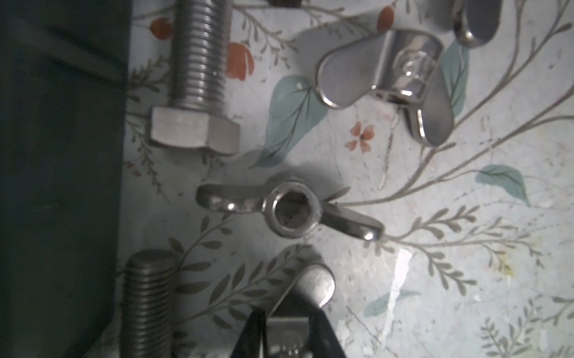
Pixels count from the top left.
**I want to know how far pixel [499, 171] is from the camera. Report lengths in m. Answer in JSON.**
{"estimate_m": 0.097}

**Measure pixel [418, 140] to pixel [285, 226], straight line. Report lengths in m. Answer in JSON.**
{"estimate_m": 0.056}

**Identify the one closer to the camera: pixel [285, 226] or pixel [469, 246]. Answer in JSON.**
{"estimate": "pixel [285, 226]"}

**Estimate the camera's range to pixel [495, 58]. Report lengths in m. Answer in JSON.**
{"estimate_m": 0.091}

